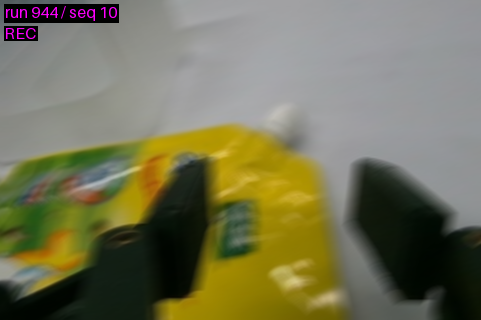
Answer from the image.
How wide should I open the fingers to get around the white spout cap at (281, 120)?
2.2 centimetres.
